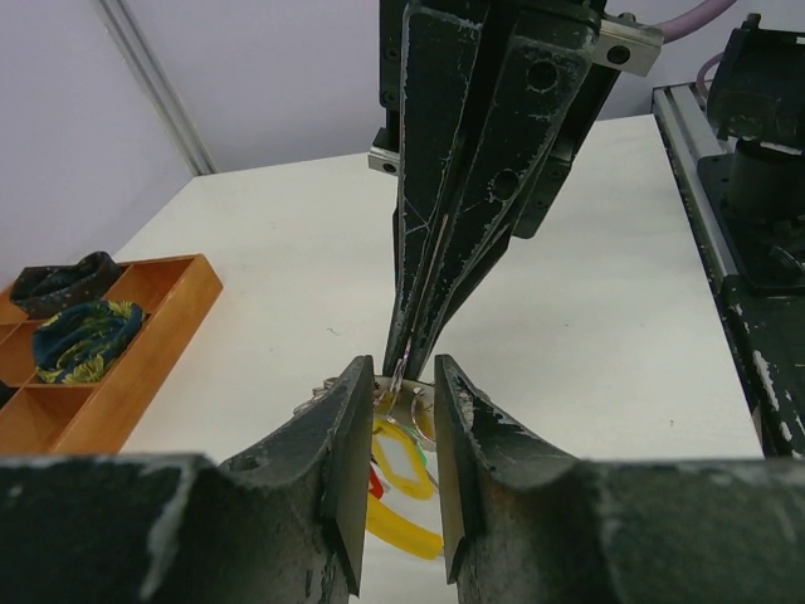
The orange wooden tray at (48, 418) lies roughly 16.5 in from the fingertips.
